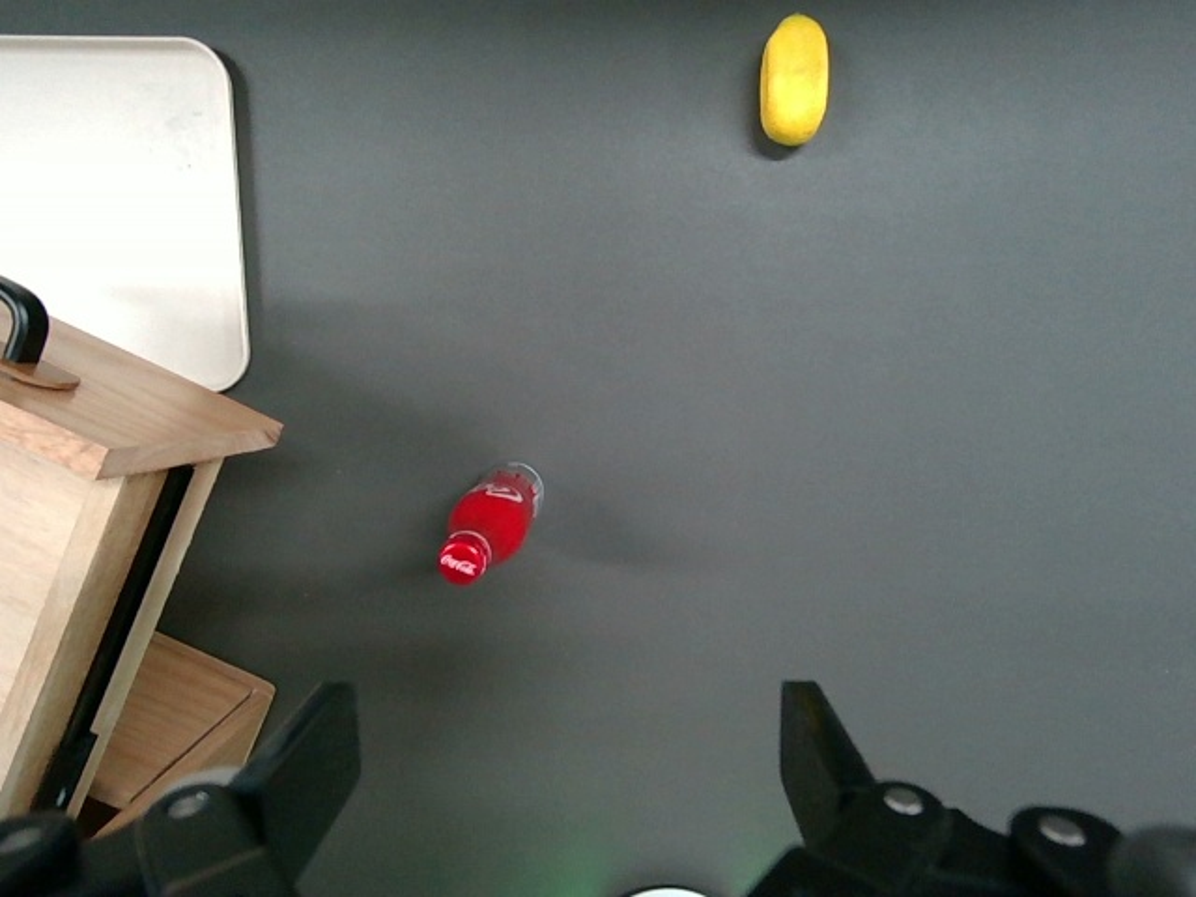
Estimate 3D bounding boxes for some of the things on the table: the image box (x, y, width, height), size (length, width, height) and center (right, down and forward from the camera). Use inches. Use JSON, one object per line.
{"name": "red coca-cola bottle", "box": [439, 462, 105, 123], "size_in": [1.8, 1.7, 7.3], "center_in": [-2.7, 1.7, 20.3]}

